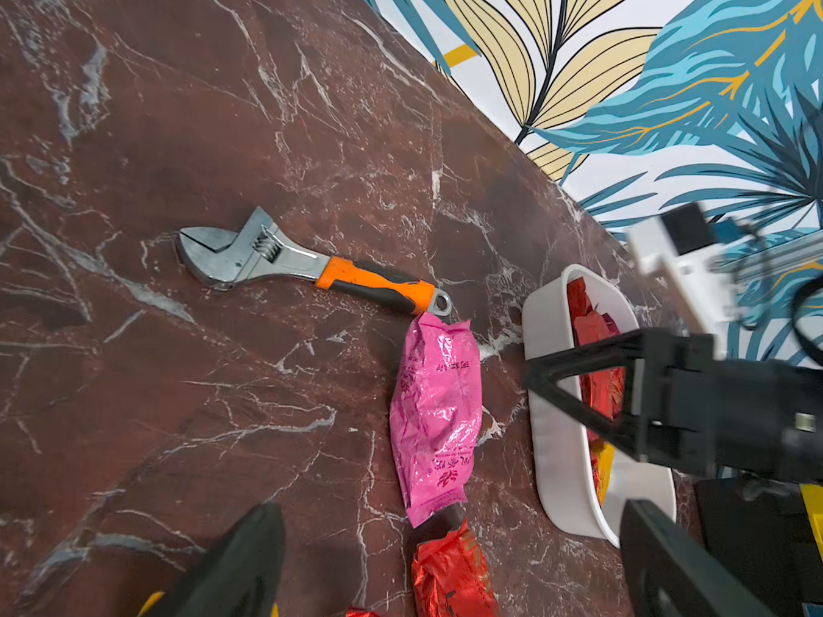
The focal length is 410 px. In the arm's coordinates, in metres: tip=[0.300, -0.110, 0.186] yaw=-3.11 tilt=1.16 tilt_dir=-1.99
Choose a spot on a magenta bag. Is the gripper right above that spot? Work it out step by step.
Magenta bag: pixel (438, 416)
Going straight down, the gripper lands at: (202, 524)
Gap right in the image ≈ 0.120 m
Gap up in the image ≈ 0.061 m
Image right, in the arm's axes = (cos(yaw), sin(yaw)) = (cos(-3.11), sin(-3.11)) = (-1.000, -0.032)
Image up, in the arm's axes = (-sin(yaw), cos(yaw)) = (0.032, -1.000)
Move = gap right × image right + gap up × image up = 0.120 × (-1.000, -0.032) + 0.061 × (0.032, -1.000) = (-0.118, -0.065) m
Goal = tip + move = (0.300, -0.110) + (-0.118, -0.065) = (0.182, -0.175) m
Length of the move = √((-0.118)² + (-0.065)²) = 0.135 m
Lined up (within 0.02 m)? 0.135 ≥ 0.02, so no
